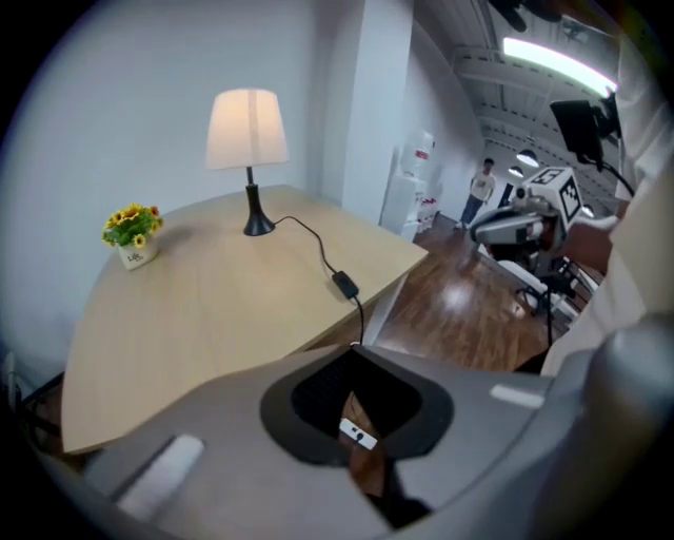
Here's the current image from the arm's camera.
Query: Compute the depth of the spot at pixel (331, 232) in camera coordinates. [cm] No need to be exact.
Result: ~46 cm.
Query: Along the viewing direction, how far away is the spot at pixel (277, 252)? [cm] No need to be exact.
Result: ~36 cm.
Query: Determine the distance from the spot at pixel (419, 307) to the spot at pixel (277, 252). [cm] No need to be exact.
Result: ~115 cm.
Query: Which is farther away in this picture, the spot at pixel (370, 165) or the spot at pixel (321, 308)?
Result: The spot at pixel (370, 165).
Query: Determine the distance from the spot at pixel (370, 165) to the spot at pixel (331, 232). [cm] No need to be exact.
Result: ~87 cm.
